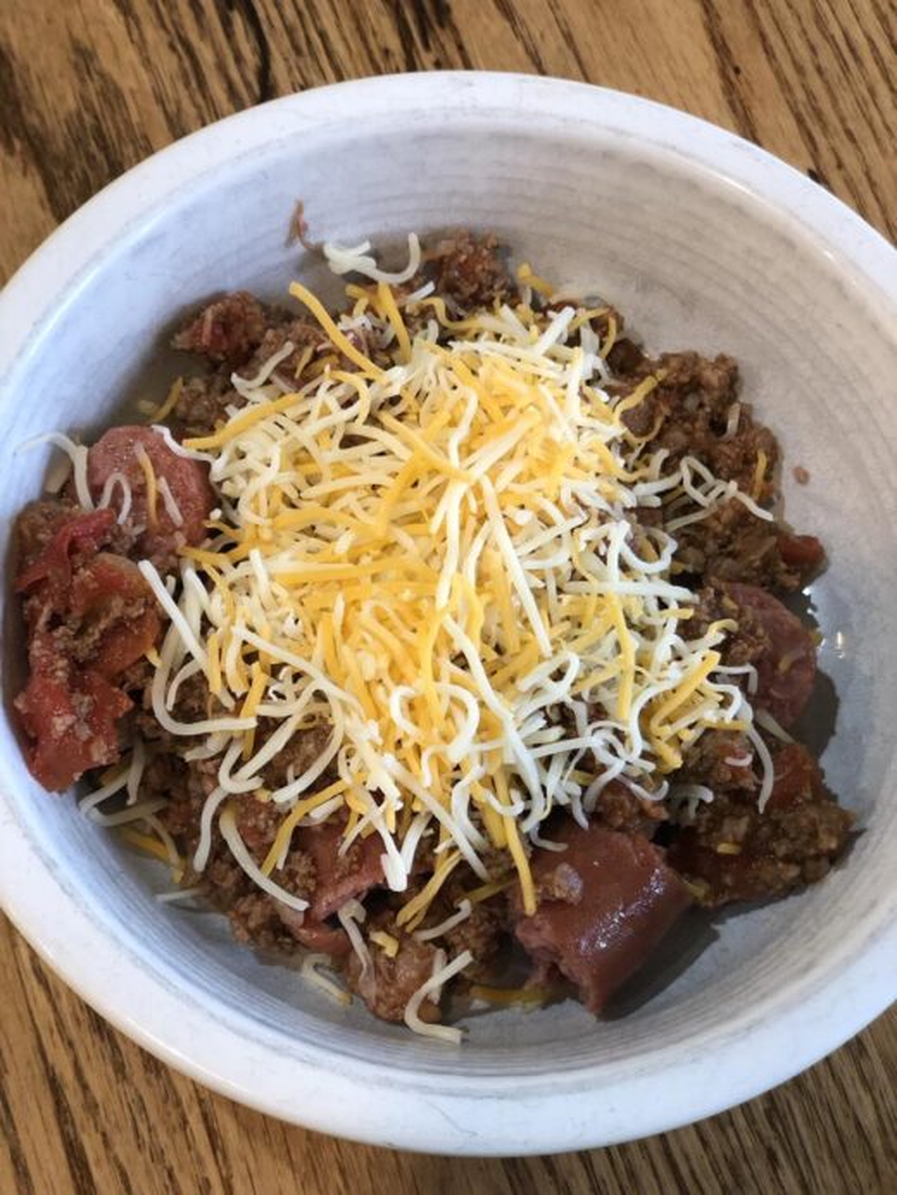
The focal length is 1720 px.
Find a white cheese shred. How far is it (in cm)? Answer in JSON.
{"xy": [425, 994], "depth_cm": 27.4}
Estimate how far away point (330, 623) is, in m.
0.27
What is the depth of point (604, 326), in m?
0.32
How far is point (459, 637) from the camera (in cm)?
26.9
